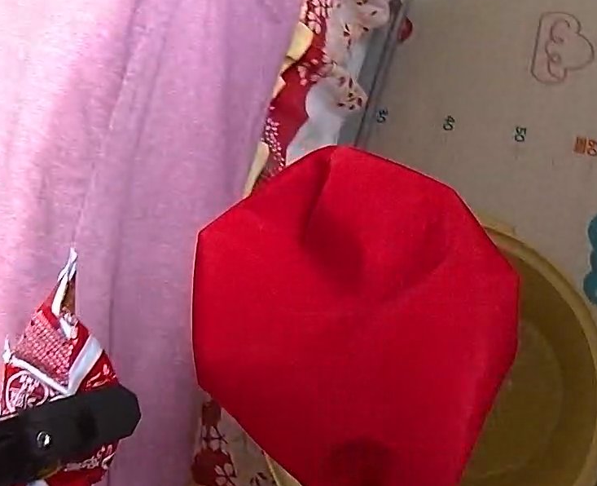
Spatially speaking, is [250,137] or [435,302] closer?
[435,302]

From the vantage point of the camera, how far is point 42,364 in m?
0.158

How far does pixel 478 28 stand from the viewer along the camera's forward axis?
0.686 m

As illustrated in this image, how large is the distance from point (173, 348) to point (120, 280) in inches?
2.92

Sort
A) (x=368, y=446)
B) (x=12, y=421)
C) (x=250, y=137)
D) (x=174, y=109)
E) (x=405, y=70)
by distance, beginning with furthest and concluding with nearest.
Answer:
(x=405, y=70) → (x=250, y=137) → (x=174, y=109) → (x=12, y=421) → (x=368, y=446)

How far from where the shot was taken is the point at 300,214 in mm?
103

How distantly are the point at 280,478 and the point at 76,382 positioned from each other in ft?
0.837

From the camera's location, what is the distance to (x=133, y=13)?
0.303 metres

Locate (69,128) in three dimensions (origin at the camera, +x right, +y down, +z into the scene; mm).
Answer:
(-142, -76, 285)

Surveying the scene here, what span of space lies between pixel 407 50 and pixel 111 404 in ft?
2.328

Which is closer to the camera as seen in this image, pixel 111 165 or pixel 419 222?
pixel 419 222

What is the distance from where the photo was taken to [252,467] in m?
0.500

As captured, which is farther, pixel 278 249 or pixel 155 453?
pixel 155 453

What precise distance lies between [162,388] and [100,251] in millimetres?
121

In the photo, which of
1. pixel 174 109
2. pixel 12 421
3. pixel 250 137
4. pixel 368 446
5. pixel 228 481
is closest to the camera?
pixel 368 446

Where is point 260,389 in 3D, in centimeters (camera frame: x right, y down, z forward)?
(-0.8, 2.8, 9.3)

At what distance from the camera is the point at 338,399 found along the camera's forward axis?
0.088 m

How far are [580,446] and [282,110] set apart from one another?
410mm

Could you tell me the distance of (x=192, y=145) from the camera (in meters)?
0.362

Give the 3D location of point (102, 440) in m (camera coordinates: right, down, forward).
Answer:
(-0.068, 0.061, 0.149)

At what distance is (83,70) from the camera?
284 mm

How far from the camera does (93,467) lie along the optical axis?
0.510 ft

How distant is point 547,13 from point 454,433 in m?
0.762
